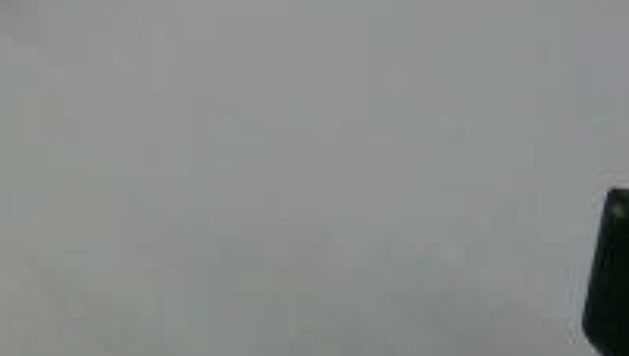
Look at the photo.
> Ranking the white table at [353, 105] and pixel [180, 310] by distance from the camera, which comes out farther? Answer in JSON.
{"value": "white table at [353, 105]"}
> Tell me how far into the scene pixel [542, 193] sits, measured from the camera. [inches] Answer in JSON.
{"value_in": 7.7}
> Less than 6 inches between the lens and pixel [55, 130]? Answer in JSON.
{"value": false}
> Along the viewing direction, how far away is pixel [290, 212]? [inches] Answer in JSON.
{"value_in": 7.5}
